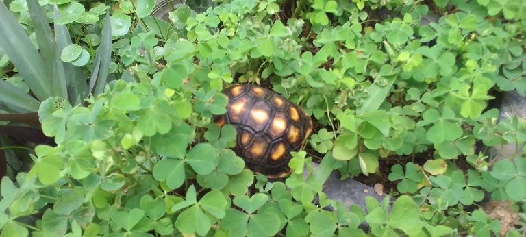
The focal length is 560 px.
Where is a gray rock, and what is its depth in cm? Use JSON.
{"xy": [348, 190], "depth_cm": 60.8}
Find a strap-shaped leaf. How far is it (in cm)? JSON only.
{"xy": [69, 68], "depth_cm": 70.2}
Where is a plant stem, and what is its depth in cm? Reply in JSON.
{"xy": [329, 116], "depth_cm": 64.2}
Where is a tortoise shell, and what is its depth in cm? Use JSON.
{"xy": [265, 128], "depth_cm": 62.4}
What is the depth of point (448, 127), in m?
0.57
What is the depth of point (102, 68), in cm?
68.3
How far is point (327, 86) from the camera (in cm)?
63.9
